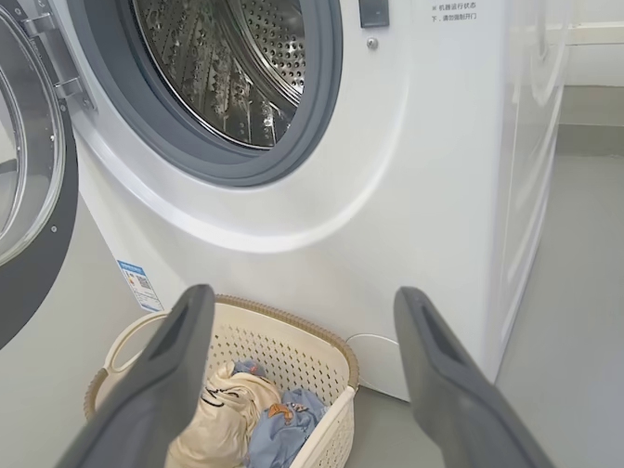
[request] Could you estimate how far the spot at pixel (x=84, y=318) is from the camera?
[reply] Approximately 87.0 cm
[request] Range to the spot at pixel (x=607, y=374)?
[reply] Approximately 58.6 cm
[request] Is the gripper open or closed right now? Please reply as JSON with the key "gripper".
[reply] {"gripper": "open"}
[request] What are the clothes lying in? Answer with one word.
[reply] Basket
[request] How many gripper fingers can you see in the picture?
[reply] There are two gripper fingers in view.
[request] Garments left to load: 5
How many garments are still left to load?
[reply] There are 5 garments left to load.
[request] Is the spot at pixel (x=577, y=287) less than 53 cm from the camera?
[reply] No
